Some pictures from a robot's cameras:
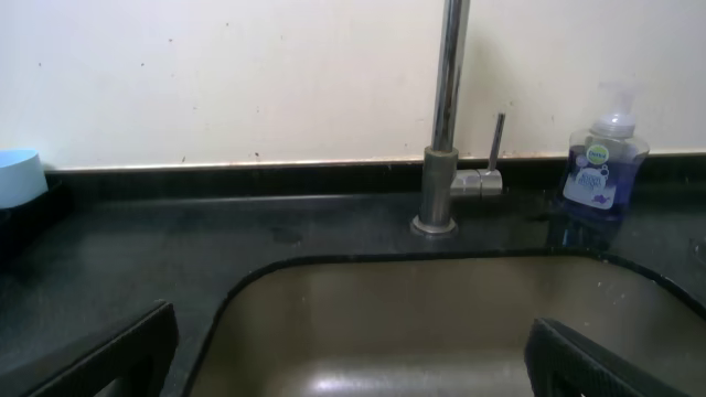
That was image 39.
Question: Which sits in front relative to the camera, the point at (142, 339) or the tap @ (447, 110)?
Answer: the point at (142, 339)

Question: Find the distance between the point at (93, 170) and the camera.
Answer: 47.5cm

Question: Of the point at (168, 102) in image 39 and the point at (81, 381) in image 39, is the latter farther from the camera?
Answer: no

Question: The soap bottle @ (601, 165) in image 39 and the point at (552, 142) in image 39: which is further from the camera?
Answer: the point at (552, 142) in image 39

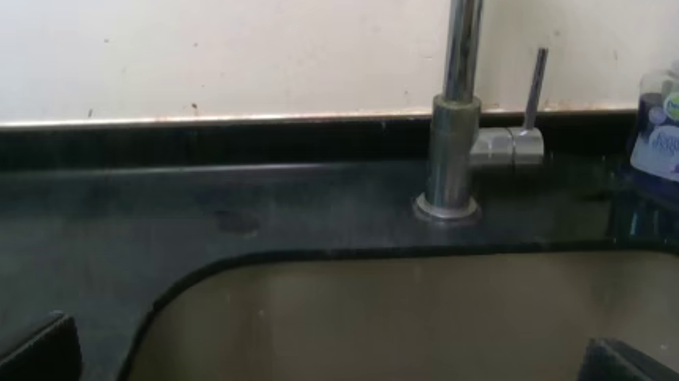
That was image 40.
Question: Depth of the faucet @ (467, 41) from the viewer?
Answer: 35.7cm

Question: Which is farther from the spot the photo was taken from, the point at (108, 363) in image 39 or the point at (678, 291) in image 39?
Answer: the point at (678, 291) in image 39

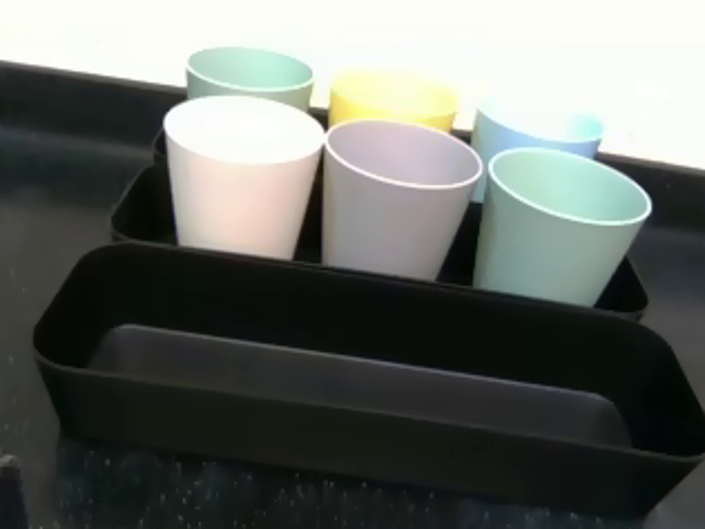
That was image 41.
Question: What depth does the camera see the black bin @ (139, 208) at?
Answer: 38.4cm

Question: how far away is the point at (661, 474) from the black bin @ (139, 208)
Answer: 27.8cm

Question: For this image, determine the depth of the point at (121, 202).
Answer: 36.7cm

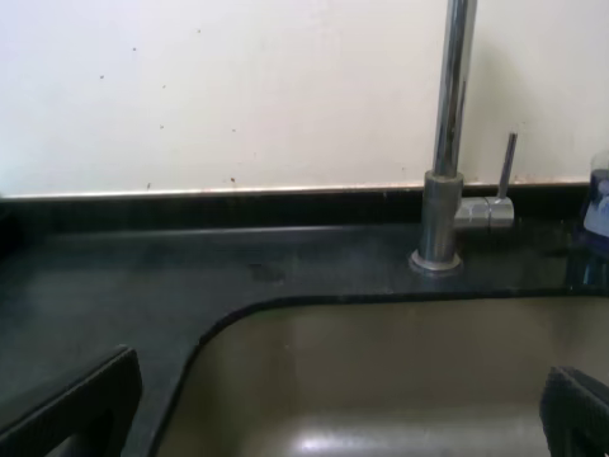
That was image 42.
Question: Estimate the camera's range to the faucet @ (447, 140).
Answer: 35.4cm

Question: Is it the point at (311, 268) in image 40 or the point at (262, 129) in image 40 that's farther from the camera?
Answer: the point at (262, 129) in image 40

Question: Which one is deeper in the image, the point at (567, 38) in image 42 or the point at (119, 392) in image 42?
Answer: the point at (567, 38) in image 42

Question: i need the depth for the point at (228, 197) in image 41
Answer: 33.0cm

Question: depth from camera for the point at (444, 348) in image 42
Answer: 39.0cm

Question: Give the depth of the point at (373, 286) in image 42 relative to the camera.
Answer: 38.4cm

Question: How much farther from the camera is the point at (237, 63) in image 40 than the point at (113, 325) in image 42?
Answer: 8.8cm

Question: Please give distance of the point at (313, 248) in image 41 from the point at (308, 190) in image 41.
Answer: 4.1cm

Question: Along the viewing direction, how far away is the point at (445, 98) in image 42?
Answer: 34.2cm

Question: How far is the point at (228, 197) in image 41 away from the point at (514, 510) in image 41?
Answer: 18.2cm

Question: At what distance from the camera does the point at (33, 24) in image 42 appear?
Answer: 43.9cm

